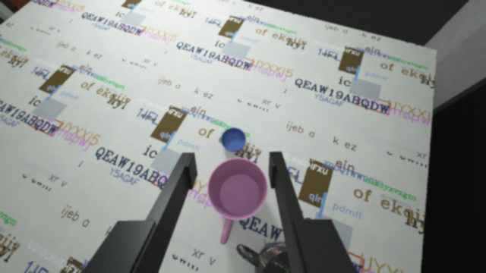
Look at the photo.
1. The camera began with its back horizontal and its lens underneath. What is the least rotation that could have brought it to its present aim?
~23 deg.
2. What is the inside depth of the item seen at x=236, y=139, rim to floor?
~1.6 cm.
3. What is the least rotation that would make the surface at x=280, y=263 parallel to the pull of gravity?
~90 deg.
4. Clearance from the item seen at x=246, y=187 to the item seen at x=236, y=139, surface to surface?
~4.1 cm.
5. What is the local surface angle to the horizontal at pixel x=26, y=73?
~0 deg.
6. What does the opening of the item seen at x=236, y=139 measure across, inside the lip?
~5.0 cm.
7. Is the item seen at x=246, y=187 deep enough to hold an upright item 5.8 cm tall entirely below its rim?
Yes.
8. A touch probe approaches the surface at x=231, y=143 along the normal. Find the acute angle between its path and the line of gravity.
~0 deg.
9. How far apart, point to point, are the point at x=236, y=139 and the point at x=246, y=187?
~10.5 cm.
